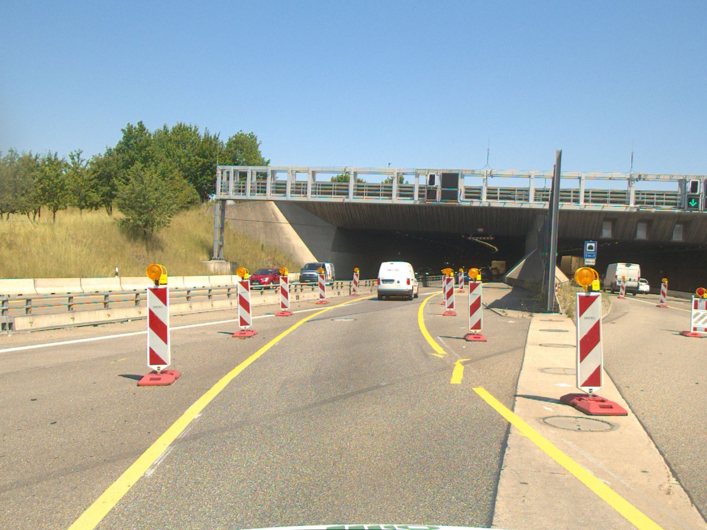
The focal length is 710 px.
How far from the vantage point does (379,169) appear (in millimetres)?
58392

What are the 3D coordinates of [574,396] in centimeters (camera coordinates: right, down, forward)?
(258, 147, 837)

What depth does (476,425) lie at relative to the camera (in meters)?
7.03

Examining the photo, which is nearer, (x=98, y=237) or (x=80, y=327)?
(x=80, y=327)

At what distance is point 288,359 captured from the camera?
12004mm

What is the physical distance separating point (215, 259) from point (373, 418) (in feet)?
182

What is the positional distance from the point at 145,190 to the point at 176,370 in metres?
49.4

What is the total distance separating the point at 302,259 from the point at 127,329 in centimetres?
6095

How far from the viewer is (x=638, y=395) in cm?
909

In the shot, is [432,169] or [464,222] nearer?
[432,169]

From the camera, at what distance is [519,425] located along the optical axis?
7.11 meters

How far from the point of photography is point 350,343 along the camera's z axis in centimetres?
1474

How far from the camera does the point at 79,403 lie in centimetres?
797

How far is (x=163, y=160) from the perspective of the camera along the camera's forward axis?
6775cm

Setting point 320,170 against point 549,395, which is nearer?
point 549,395

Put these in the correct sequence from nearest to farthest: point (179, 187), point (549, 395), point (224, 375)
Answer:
point (549, 395), point (224, 375), point (179, 187)

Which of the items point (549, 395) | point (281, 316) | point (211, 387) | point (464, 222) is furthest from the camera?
point (464, 222)

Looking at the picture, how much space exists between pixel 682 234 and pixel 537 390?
73208mm

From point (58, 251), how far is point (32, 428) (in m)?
41.9

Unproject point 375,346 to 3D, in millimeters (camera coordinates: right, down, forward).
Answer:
(430, 1549, 14162)

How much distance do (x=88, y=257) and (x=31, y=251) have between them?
14.6 feet

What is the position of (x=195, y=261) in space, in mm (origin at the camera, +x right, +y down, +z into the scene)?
(-12954, -266, 58351)

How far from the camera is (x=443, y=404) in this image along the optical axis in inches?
319
